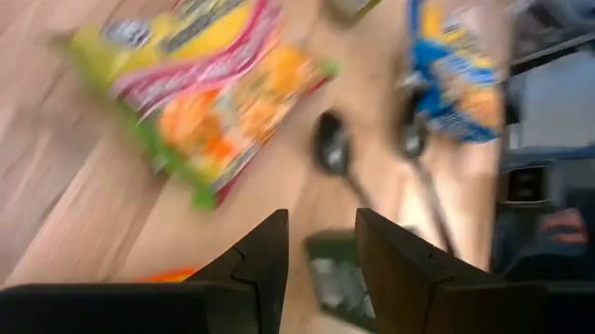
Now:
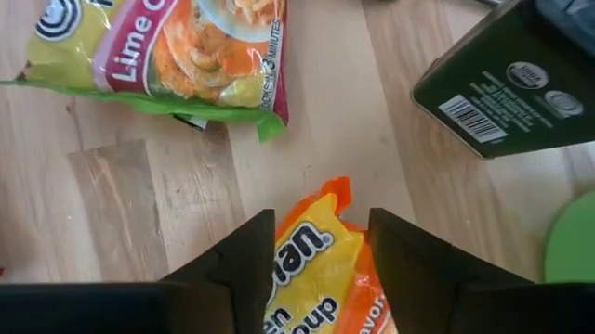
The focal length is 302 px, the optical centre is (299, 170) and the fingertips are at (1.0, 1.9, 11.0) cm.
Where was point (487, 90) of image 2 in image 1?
[346, 268]
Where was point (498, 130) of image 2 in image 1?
[339, 298]
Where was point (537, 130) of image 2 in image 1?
[355, 314]
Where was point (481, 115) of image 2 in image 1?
[335, 280]
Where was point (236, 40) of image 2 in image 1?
[226, 136]
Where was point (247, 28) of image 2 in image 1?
[238, 135]
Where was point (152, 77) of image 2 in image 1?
[154, 114]
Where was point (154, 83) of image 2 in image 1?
[153, 118]
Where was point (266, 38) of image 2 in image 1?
[243, 150]
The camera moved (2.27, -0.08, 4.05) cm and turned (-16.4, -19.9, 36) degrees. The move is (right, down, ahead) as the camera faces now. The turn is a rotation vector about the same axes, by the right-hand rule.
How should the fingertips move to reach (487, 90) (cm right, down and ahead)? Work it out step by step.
Match in image 1: (346, 268)
Lens distortion: small, but there's too little parallax to triangulate reliably
Depth by eye: about 12.2 cm
Right of the camera = (x - centre x) * depth / focal length = (487 - 299) * 12.2 / 302 = 7.6 cm
Down from the camera = (y - centre y) * depth / focal length = (90 - 170) * 12.2 / 302 = -3.2 cm
Offset = (right, down, depth) - fingertips = (7.6, -3.2, 12.2) - (1.0, 1.9, 11.0) = (6.6, -5.1, 1.2) cm
Would closing now pinch that exact spot? no
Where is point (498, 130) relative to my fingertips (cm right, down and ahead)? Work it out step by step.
Match in image 1: (339, 298)
Lens distortion: small
Corrected for the turn = (339, 298) rotated by (16.4, 19.9, -36) degrees = (493, 136)
Shift in y = 136 - 130 = 6 px, too small to triangulate
Depth by eye: about 13.6 cm
Right of the camera = (x - centre x) * depth / focal length = (498 - 299) * 13.6 / 302 = 9.0 cm
Down from the camera = (y - centre y) * depth / focal length = (130 - 170) * 13.6 / 302 = -1.8 cm
Offset = (right, down, depth) - fingertips = (9.0, -1.8, 13.6) - (1.0, 1.9, 11.0) = (8.0, -3.7, 2.6) cm
Would closing now pinch that exact spot? no
